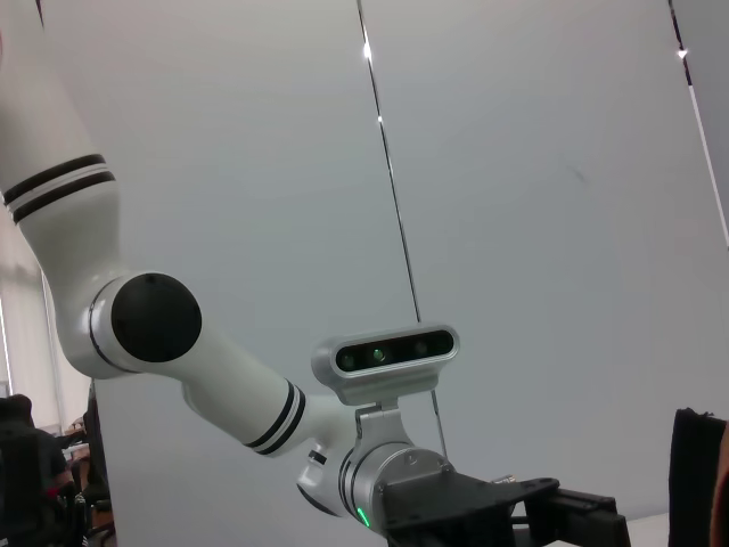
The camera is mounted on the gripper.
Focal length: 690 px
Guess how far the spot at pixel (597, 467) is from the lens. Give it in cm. 84.0 cm
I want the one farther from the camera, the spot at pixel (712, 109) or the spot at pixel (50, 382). the spot at pixel (50, 382)
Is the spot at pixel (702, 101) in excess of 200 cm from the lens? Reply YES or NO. NO
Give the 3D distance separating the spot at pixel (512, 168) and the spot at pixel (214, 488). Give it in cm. 53.5 cm
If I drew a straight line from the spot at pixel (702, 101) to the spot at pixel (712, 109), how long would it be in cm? 2.2 cm
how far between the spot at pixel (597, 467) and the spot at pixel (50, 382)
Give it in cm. 386.2 cm
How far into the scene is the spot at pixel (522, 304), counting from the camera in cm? 86.2 cm
